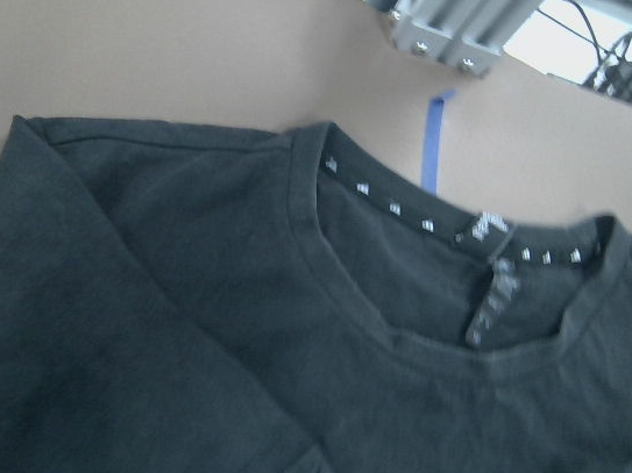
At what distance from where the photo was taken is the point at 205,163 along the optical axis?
0.270 m

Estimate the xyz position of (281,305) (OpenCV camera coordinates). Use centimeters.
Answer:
(-1.6, 3.2, 25.4)

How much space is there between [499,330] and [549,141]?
14.2 cm

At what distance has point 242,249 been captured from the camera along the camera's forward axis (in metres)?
0.259

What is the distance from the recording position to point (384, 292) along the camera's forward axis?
27.6 cm

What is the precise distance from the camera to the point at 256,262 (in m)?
0.259

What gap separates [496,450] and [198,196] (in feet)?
0.620

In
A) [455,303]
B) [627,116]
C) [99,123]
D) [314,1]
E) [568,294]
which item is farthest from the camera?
[627,116]

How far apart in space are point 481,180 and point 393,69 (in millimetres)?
87

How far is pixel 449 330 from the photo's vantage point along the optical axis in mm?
280

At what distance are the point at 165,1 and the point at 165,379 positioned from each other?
0.687ft

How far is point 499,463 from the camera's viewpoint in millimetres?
259

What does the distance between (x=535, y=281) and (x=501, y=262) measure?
0.079 ft

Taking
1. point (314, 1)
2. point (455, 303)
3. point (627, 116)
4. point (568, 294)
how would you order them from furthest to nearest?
point (627, 116) > point (314, 1) > point (568, 294) > point (455, 303)

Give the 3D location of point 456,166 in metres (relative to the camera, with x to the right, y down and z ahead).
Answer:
(0.084, -0.041, 0.324)

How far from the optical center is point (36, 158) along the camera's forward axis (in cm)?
24.3

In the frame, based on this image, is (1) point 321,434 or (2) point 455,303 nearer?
(1) point 321,434

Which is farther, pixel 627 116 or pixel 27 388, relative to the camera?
pixel 627 116

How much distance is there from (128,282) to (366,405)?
12.0cm

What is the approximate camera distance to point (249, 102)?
0.971 ft

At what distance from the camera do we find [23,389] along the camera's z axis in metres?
0.208

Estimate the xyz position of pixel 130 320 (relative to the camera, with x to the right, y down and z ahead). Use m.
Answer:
(-0.079, 0.036, 0.230)

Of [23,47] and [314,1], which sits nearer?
[23,47]
